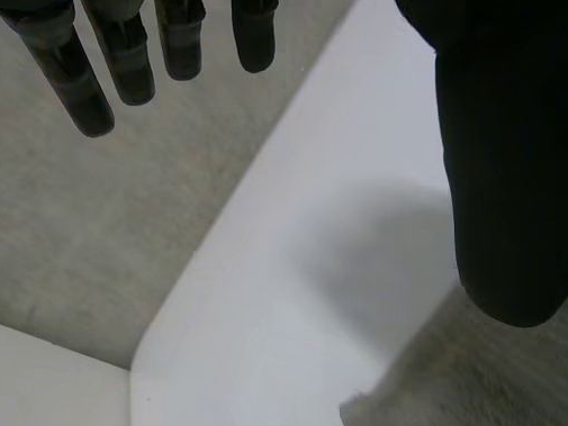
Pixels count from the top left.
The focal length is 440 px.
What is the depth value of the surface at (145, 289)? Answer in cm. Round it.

Around 56 cm

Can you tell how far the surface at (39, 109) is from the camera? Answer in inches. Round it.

Around 18 in

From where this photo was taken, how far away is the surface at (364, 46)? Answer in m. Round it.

Around 0.48 m

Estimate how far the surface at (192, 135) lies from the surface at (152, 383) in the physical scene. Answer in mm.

Around 289 mm

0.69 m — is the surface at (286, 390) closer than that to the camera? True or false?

True

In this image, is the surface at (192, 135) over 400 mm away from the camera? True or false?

True

